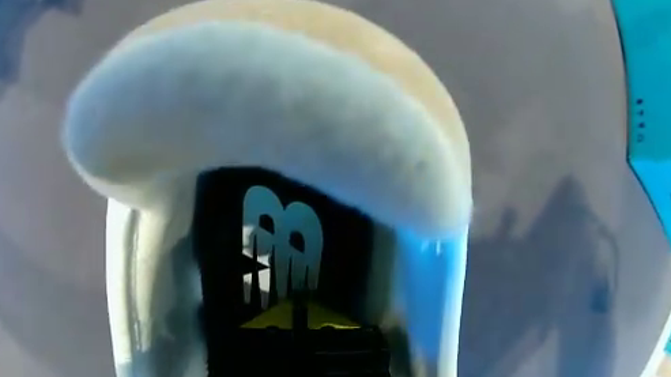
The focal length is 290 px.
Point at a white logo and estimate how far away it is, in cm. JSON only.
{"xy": [297, 263], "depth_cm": 10.2}
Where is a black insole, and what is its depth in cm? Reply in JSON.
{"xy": [218, 222], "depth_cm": 10.1}
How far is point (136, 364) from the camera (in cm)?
5.7
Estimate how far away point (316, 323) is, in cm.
8.5
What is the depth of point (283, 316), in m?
0.088
